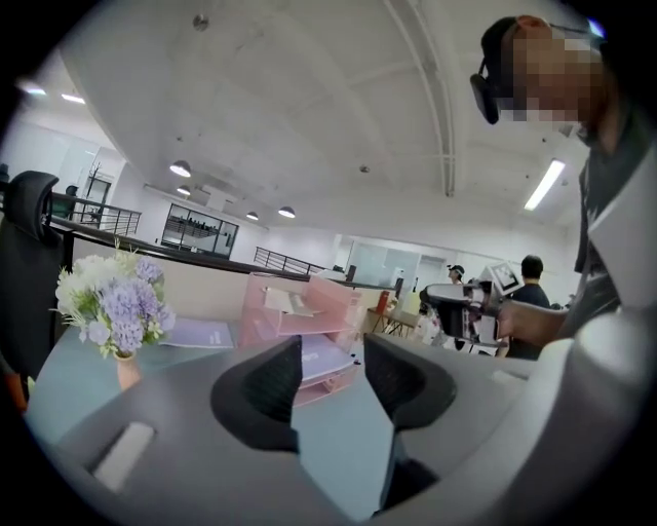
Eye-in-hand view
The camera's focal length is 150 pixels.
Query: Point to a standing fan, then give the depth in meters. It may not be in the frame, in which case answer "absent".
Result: absent
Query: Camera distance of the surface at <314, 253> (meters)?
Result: 5.35 meters
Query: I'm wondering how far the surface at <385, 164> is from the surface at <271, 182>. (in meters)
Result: 3.76 meters
